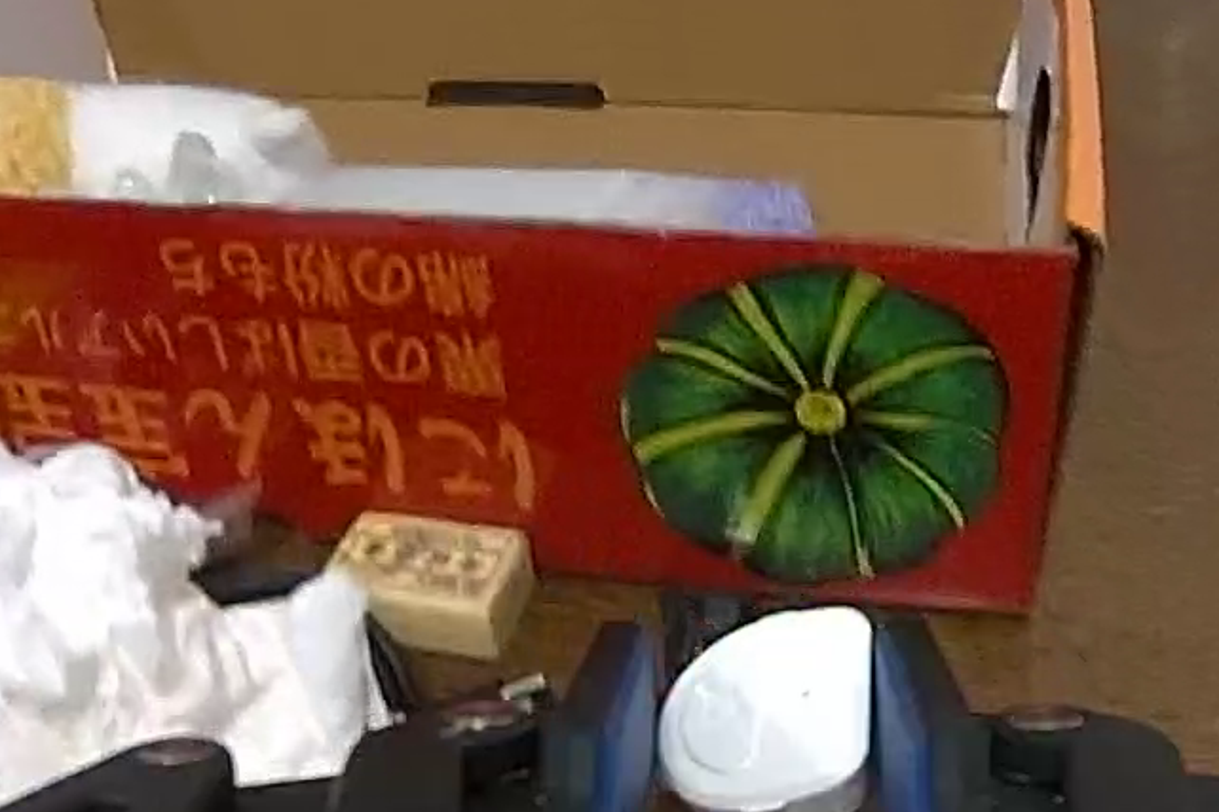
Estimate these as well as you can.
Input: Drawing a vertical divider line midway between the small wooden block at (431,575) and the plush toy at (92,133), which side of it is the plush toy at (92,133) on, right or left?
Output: Left
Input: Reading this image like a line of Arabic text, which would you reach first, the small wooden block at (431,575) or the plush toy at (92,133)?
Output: The small wooden block
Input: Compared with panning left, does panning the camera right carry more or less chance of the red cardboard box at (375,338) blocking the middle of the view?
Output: Less
